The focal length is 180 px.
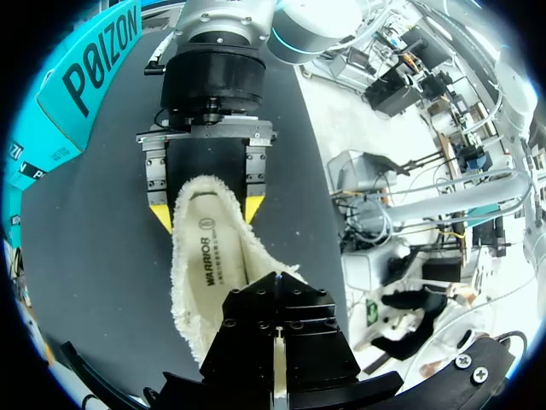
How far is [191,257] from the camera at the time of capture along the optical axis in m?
0.167

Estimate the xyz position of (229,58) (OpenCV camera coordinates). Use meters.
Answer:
(-0.029, -0.091, 0.077)

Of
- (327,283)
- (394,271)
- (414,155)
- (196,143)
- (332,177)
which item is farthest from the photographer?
(414,155)

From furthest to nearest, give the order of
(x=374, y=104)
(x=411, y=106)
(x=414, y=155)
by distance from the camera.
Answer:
(x=411, y=106) → (x=414, y=155) → (x=374, y=104)

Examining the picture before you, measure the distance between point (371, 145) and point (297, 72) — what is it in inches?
38.08

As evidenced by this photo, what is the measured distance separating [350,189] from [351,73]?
1281mm

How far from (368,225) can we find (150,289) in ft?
3.409

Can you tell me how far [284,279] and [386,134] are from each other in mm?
2090

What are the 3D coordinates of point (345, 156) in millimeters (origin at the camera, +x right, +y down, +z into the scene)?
(363, -290, 903)

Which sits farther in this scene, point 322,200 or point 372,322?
point 372,322

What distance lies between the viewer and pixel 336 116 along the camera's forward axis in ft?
4.365

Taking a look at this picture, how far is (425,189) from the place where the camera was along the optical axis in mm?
547

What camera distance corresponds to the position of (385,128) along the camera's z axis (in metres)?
1.603

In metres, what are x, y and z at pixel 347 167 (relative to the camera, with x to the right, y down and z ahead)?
(0.372, -0.226, 0.899)

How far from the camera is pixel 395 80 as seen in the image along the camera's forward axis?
1.174 metres

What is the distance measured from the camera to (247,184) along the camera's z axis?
17.9cm

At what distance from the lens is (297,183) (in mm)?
250

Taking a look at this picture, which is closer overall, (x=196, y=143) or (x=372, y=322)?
(x=196, y=143)

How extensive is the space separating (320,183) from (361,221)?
84.4cm

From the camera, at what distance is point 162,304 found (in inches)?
6.40

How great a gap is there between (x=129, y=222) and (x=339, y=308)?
1.044 ft

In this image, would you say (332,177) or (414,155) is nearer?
(332,177)

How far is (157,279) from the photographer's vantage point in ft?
0.548
